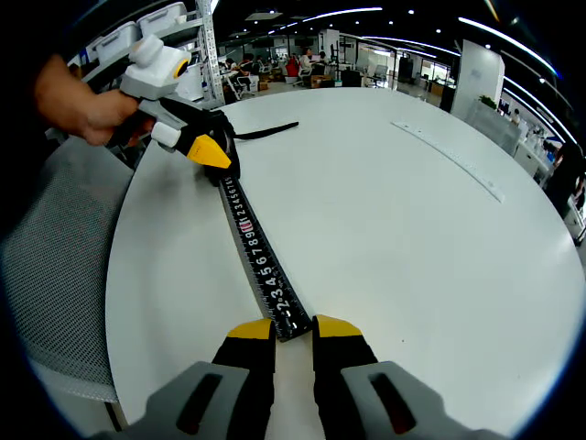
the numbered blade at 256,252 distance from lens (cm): 14.9
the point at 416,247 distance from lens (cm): 15.4
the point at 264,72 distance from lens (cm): 401.1
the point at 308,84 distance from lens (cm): 373.6
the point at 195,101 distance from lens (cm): 92.7
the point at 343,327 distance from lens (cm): 8.6
